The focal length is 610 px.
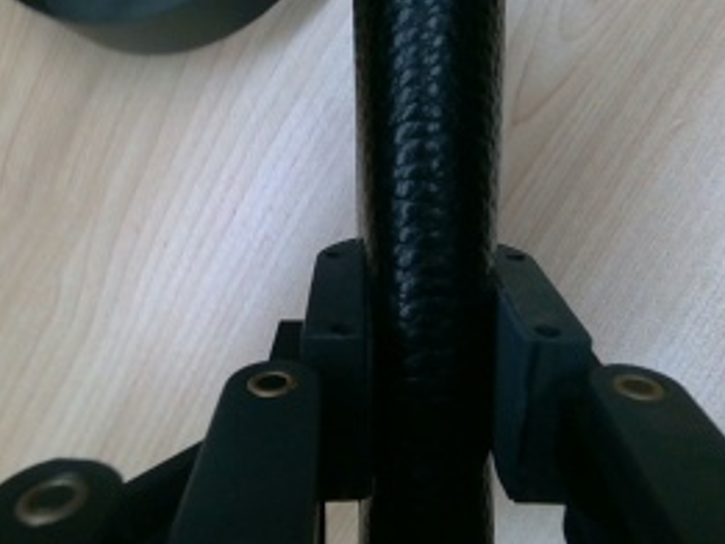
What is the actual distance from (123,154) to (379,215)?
7.15 inches

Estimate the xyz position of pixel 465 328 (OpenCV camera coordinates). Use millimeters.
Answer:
(15, 8, 88)

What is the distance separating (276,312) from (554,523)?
118mm

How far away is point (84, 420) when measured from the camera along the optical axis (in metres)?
0.24

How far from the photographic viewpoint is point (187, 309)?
9.09 inches

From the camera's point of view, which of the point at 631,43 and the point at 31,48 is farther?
the point at 31,48

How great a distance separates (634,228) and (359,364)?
0.14 meters

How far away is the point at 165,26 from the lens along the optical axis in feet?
0.69

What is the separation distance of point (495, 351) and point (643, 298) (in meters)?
0.12

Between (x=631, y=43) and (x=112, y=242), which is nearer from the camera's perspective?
(x=631, y=43)

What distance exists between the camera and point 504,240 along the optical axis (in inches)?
7.92

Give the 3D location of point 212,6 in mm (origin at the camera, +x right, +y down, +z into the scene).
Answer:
(-52, -92, 205)

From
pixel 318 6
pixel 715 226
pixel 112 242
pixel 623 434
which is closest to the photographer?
pixel 623 434

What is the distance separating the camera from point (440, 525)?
3.52 inches

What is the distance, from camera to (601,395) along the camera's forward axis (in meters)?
0.07

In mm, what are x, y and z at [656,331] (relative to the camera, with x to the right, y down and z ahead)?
(93, 19, 190)

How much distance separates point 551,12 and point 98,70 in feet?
0.57

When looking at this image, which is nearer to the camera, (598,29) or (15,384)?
(598,29)

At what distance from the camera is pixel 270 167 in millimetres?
222

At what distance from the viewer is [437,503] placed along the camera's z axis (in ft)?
0.29

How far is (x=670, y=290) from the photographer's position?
189 millimetres

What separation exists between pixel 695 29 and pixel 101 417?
254 millimetres

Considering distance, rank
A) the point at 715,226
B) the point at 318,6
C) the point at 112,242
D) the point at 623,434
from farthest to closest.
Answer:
1. the point at 112,242
2. the point at 318,6
3. the point at 715,226
4. the point at 623,434
